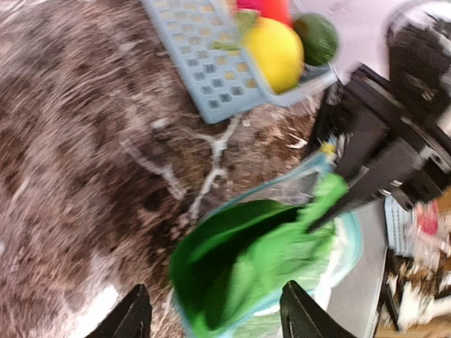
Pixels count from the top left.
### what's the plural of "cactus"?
The plural of "cactus" is "cacti" or "cactuses".

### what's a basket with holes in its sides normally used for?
Holding and storing items

### I'd like to know the vertical offset, gripper frame, from my fingers' line to the blue basket at (203, 63).
Jog 7.8cm up.

### How far into the scene is the lemon at (276, 51), counting from the camera?
Looks like 19.0cm.

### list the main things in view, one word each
Basket, fruit, cloth, container, gripper, countertop

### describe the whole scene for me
A brown marbled surface holds a pale blue perforated basket with yellow, red and dark green produce-like items in it. Near the center is a light blue-rimmed container with something soft and green inside. A black robotic gripper reaches in from the right, and two dark fingertips show at the bottom edge.

### Figure out whether the lemon at (276, 51) lies left or right of the hand.
Right, no doubt.

### How far does the arm still need to advance before the fingertips are even with the blue basket at (203, 63)?
17.1cm from the fingertips.

